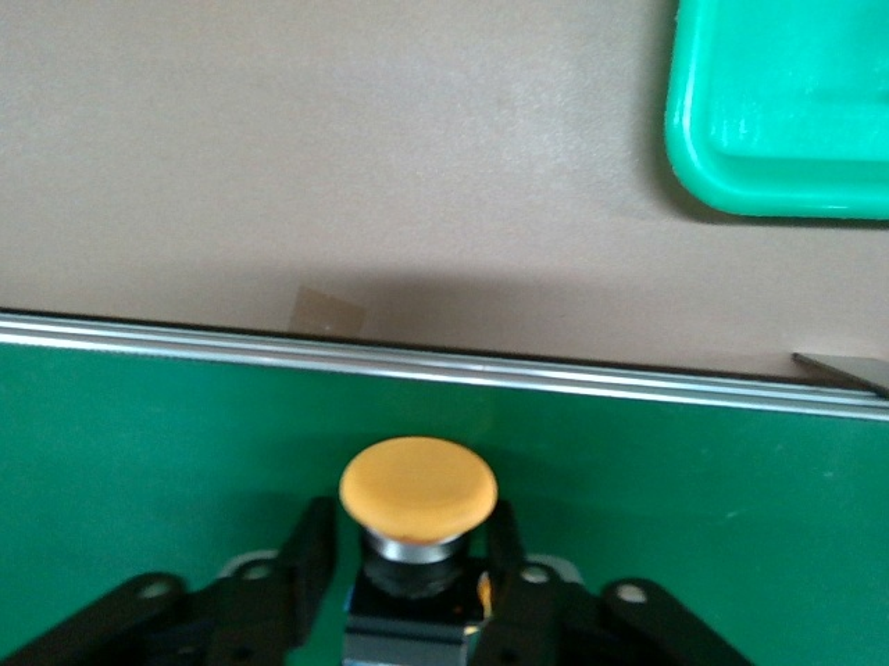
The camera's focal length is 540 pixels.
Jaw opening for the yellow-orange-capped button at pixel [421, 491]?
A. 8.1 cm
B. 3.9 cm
B
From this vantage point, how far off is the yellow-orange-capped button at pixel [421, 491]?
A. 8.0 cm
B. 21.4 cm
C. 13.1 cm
C
